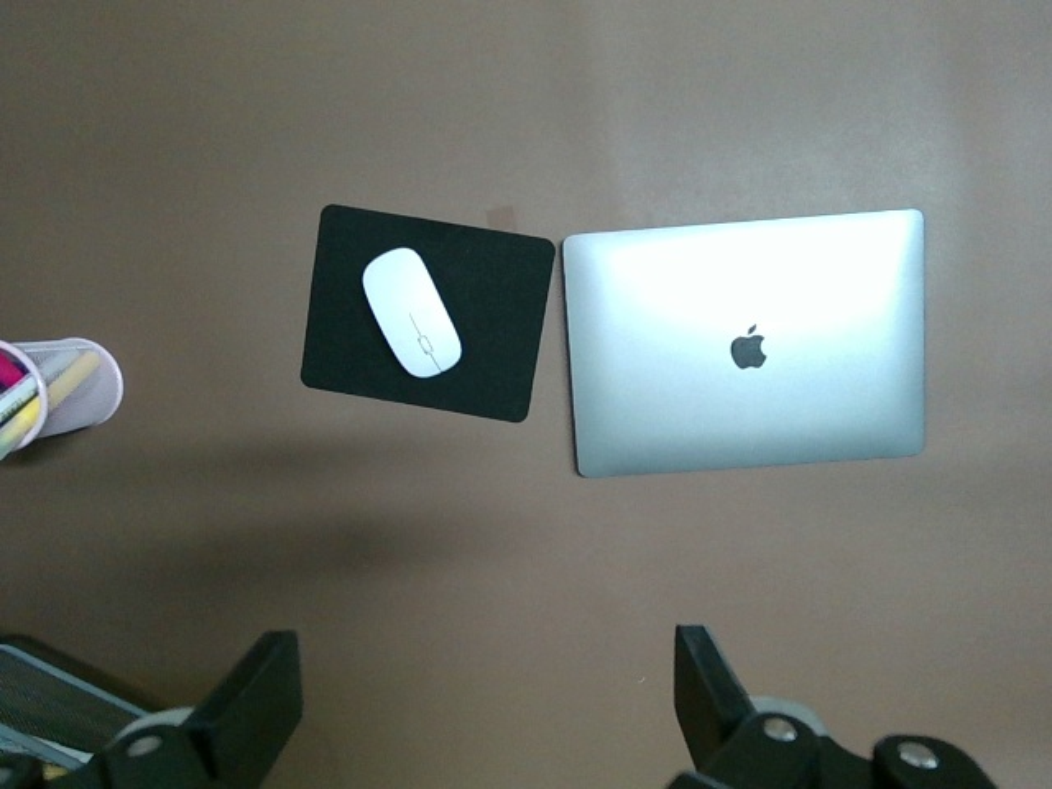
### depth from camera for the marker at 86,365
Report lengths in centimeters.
53.8

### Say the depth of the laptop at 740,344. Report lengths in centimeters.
54.8

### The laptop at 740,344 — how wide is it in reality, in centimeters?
21.0

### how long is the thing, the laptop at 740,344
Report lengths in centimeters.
30.2

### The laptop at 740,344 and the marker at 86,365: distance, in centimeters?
56.0

